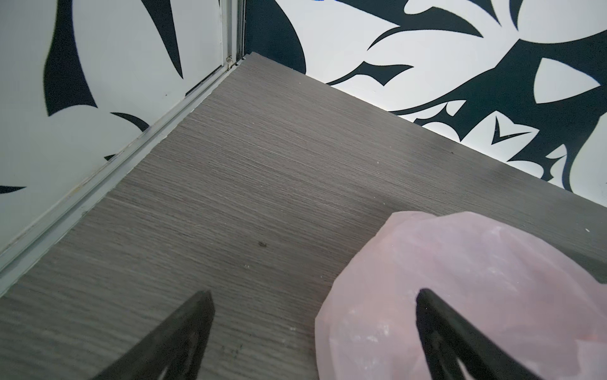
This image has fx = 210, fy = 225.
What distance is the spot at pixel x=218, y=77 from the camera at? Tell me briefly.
Its depth is about 41.4 cm.

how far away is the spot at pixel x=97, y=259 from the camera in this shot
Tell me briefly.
Estimated at 16.9 cm.

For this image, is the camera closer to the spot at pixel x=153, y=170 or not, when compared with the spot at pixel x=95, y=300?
no

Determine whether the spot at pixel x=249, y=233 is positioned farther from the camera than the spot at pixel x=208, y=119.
no

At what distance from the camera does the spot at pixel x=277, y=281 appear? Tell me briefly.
Estimated at 19.6 cm.

